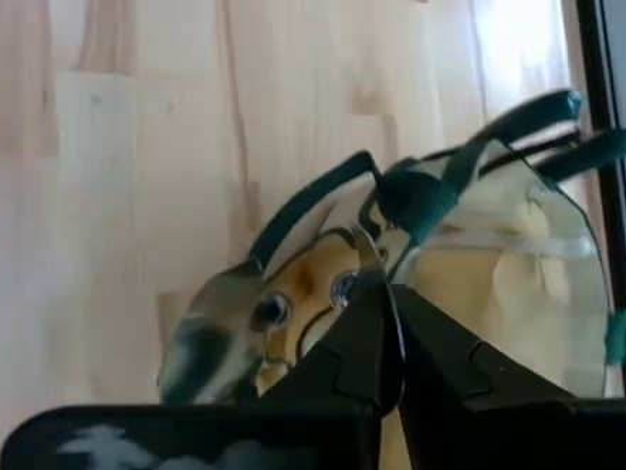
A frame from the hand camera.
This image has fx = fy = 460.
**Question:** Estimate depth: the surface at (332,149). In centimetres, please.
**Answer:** approx. 32 cm

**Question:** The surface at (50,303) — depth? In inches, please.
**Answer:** approx. 10 in

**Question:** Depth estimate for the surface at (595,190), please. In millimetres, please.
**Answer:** approx. 424 mm

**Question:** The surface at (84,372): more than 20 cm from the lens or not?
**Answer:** yep

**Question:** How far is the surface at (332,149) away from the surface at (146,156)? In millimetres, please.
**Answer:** approx. 120 mm

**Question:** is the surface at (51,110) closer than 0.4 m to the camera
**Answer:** yep

